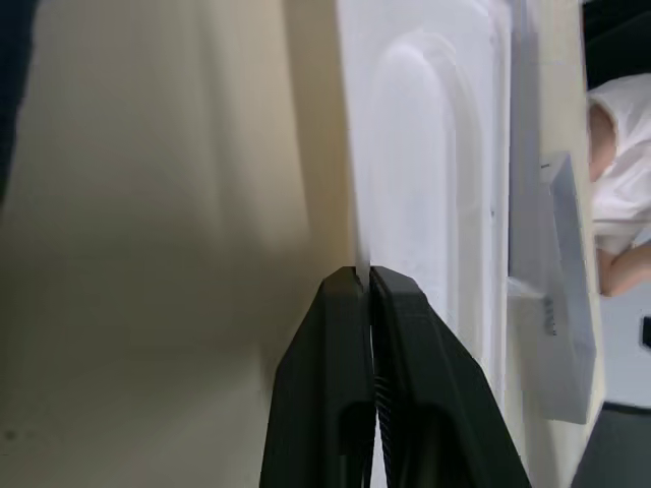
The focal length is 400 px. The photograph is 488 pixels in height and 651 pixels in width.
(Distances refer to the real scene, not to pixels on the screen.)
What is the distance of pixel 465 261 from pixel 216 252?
0.346 feet

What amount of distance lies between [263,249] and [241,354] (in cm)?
2.5

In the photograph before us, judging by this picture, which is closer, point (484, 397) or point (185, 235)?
point (484, 397)

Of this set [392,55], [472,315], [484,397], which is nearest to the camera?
[484,397]

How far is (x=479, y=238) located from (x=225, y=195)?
11.4cm

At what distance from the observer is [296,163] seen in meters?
0.105

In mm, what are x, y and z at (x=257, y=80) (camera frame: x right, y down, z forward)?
(-17, -40, 98)

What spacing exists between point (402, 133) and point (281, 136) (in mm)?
44

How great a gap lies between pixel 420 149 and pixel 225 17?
0.073 meters

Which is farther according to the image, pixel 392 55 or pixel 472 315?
pixel 472 315

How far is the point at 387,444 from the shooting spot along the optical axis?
6.9cm

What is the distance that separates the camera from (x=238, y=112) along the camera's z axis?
9.4 centimetres

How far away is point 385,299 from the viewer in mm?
75

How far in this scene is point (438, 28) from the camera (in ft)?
0.473

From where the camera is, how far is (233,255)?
0.091 m

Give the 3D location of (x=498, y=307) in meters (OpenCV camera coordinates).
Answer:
(0.076, 0.027, 0.177)

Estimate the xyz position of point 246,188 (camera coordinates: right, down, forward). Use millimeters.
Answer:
(-19, -13, 95)

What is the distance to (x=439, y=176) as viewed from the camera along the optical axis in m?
0.145

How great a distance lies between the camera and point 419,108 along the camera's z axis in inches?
5.31

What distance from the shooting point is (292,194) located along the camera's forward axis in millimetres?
104

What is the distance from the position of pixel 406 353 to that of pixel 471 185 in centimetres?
11.4

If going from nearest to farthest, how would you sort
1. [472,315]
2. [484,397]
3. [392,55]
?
[484,397]
[392,55]
[472,315]
